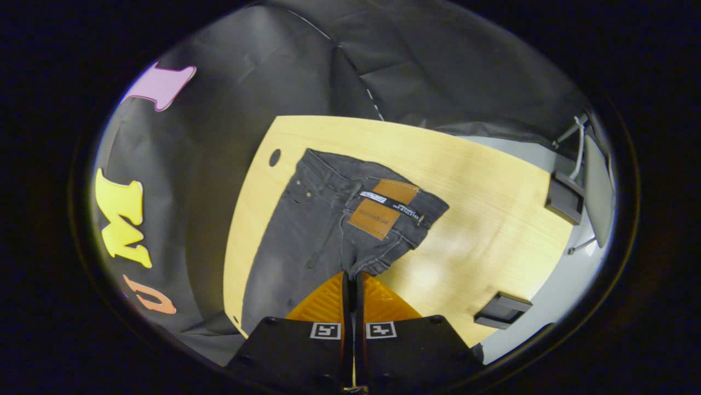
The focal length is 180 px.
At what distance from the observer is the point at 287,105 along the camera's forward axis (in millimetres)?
485

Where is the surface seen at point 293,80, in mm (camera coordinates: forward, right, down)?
(419, -197, -456)

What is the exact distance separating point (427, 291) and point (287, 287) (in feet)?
0.94

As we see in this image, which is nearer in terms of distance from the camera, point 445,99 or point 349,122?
point 349,122

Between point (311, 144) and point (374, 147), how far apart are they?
16.4 centimetres

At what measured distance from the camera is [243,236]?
18.28 inches

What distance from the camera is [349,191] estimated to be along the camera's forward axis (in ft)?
0.89

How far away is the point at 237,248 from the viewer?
481 mm

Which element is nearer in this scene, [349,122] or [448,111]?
[349,122]

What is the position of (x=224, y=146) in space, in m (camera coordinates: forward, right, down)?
(0.400, -0.390, -0.193)

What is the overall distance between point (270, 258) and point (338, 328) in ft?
1.18

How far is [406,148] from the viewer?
24.7 centimetres

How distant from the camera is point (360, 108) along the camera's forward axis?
71.0 centimetres

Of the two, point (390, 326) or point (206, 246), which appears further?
point (206, 246)

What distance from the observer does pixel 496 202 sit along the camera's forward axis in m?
0.17

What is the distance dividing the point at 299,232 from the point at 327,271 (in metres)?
0.10

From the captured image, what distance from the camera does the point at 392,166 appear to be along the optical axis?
0.832 ft
